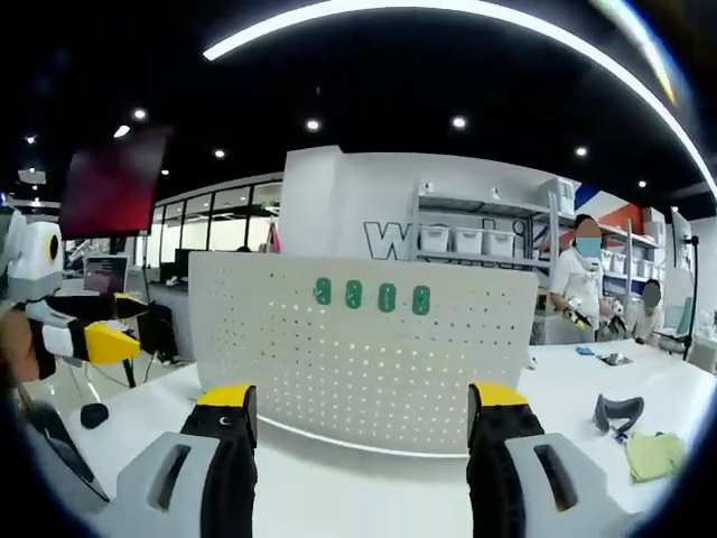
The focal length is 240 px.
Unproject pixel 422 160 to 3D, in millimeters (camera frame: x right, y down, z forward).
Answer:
(758, -1462, 2654)

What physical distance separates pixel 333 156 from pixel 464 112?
169.7cm

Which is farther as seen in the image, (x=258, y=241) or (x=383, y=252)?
(x=258, y=241)

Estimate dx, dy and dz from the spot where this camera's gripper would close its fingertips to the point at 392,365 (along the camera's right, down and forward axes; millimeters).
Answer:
(37, 88, 235)

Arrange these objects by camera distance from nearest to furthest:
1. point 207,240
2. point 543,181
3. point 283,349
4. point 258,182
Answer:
point 283,349
point 543,181
point 258,182
point 207,240

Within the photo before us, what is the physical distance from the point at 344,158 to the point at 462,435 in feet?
10.384

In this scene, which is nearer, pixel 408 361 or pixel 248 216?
pixel 408 361

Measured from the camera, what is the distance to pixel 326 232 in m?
2.659

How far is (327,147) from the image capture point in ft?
8.627

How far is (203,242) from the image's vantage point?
12.946 ft

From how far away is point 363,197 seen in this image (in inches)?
111.01

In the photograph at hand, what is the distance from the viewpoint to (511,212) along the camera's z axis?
2.183 metres

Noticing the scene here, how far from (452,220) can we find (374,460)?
268.2 centimetres

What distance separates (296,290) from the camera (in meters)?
0.393

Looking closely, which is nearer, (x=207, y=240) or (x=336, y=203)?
(x=336, y=203)

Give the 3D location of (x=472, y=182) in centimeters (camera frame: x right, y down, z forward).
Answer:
(135.5, -117.5, 253.7)

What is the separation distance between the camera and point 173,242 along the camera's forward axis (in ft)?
13.679

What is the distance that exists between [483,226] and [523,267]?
28.12 inches

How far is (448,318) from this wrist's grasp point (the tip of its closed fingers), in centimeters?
24.3

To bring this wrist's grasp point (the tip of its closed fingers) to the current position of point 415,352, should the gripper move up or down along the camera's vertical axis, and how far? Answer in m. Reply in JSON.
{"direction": "down", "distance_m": 0.063}

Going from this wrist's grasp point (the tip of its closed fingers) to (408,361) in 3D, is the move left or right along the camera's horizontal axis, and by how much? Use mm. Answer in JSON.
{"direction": "right", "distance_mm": 62}

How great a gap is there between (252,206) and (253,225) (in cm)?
35.1

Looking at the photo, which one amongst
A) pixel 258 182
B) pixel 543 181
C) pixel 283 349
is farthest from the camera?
pixel 258 182

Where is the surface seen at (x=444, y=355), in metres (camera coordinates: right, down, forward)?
(0.128, 0.124, 0.343)

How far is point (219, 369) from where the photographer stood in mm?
458

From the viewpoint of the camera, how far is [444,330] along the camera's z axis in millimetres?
341

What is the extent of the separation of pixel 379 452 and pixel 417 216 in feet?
6.453
